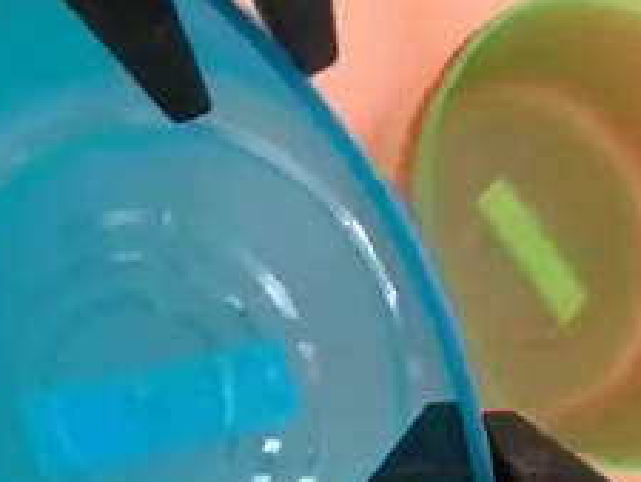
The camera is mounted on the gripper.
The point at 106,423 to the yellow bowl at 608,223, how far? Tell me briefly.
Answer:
About 19.3 cm.
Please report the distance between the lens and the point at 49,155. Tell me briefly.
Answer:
14.7 cm or so.
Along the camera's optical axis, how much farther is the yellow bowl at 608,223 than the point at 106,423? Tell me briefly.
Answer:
Around 14.2 cm deeper.
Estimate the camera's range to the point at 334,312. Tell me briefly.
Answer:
The camera is 14.1 cm from the point at 334,312.
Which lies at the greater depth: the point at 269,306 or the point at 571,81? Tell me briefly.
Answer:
the point at 571,81
